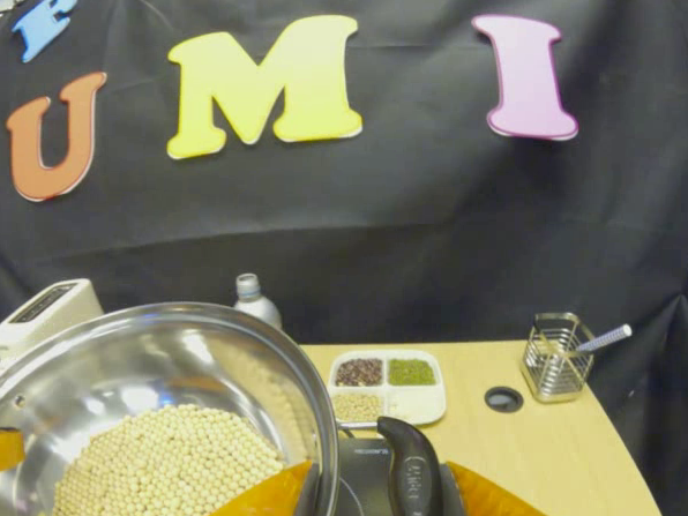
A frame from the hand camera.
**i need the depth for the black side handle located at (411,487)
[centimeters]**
Close to 10.4 cm.

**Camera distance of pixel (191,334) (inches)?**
Pixel (191,334) sits about 10.1 in away.

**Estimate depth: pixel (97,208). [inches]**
Approximately 26.1 in.

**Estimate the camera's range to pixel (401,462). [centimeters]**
Depth: 11.8 cm.

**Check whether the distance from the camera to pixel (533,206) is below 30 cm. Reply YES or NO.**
NO

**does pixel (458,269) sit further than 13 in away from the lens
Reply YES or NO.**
YES

